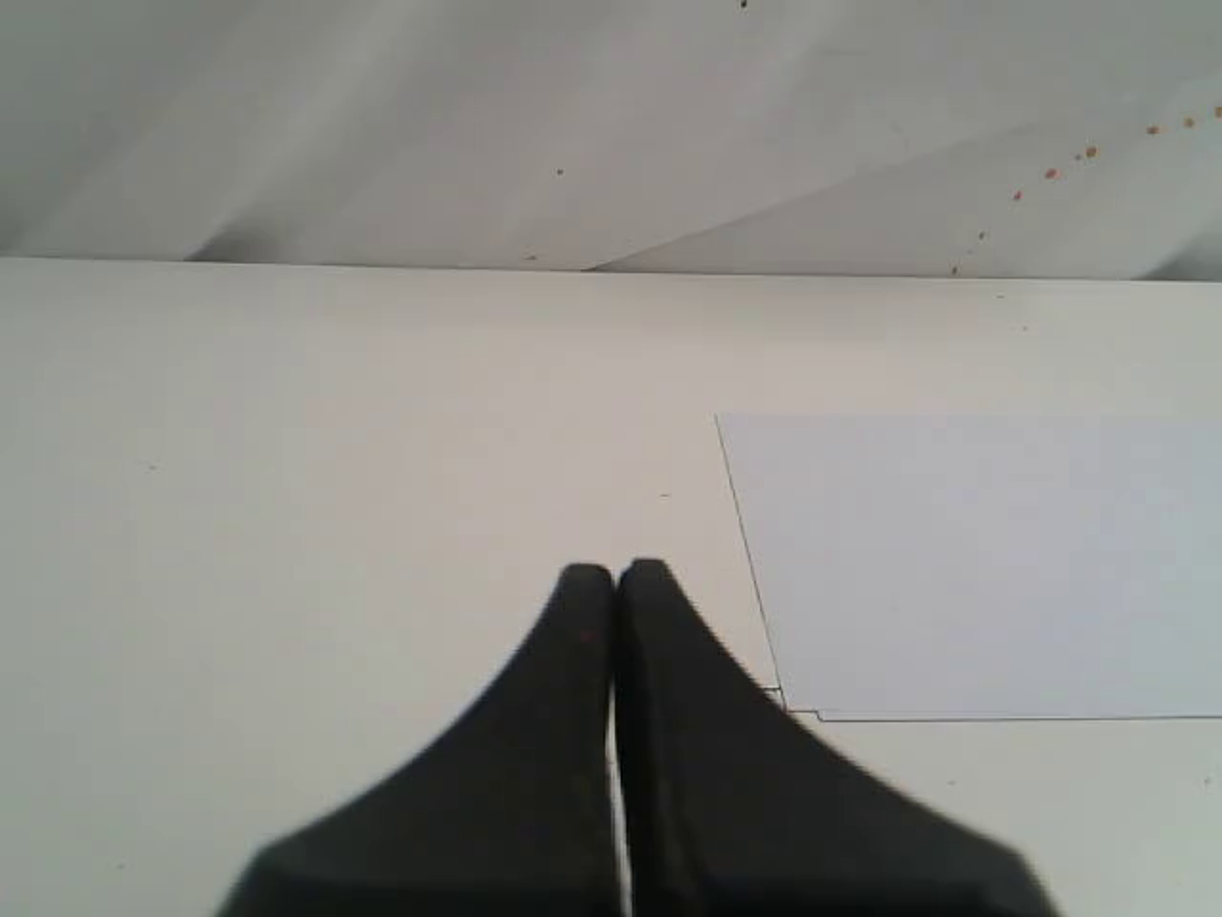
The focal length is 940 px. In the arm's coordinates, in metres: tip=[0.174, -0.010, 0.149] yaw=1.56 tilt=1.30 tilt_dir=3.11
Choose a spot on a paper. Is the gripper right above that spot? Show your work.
Paper: at (984, 562)
Where the gripper would land: below the image
Gap right in the image: about 0.185 m
Gap up in the image: about 0.236 m
Image right, in the arm's axes = (cos(yaw), sin(yaw)) = (cos(1.56), sin(1.56)) = (0.011, 1.000)
Image up, in the arm's axes = (-sin(yaw), cos(yaw)) = (-1.000, 0.011)
Move = gap right * image right + gap up * image up = 0.185 * (0.011, 1.000) + 0.236 * (-1.000, 0.011) = (-0.234, 0.188) m
Goal = tip + move = (0.174, -0.010) + (-0.234, 0.188) = (-0.060, 0.178) m
Length of the move = sqrt((-0.234)^2 + 0.188^2) = 0.300 m
Lined up (within 0.02 m)? 0.300 >= 0.02, so no
